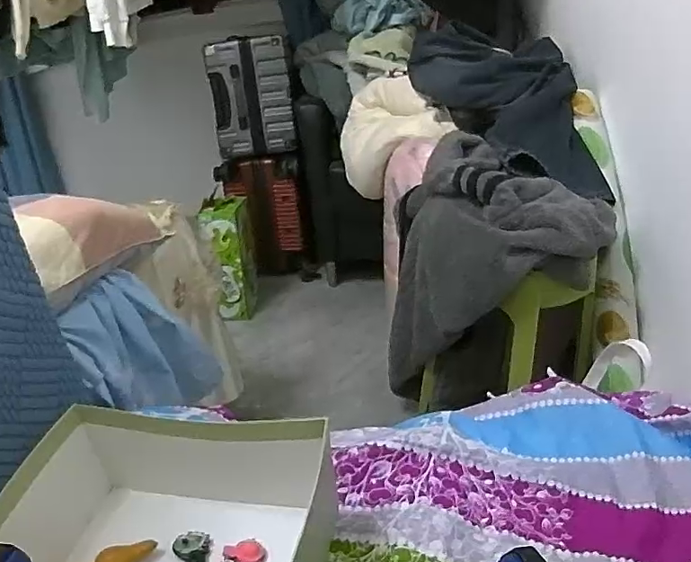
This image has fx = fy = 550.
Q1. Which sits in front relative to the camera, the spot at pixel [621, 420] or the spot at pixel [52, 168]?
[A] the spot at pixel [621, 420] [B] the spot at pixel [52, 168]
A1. A

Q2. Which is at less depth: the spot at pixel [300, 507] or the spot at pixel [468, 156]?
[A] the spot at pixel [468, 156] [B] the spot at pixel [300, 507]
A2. B

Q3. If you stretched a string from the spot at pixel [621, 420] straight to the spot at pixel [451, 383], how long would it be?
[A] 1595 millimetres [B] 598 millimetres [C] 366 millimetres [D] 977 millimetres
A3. B

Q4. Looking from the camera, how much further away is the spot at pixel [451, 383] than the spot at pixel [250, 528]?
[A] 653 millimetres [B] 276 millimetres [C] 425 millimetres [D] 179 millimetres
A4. A

